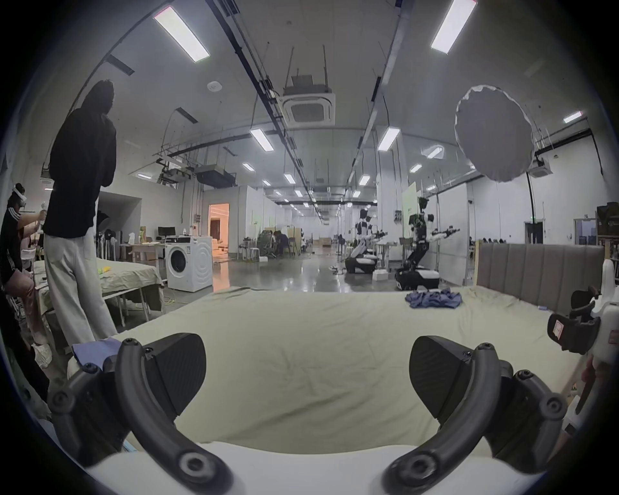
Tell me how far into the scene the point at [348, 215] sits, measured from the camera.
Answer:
799.2 cm
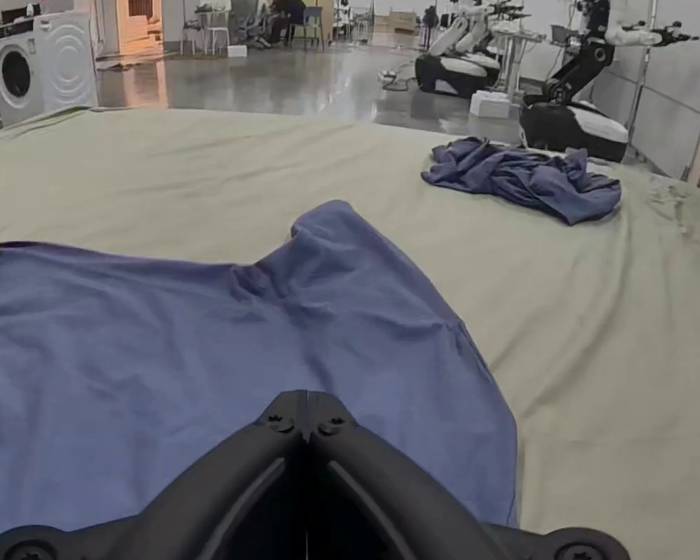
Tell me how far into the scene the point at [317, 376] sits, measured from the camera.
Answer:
29.9 cm
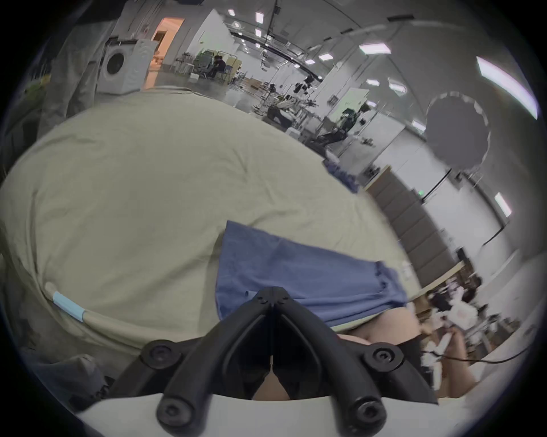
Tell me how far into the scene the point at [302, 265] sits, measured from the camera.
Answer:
28.8 cm
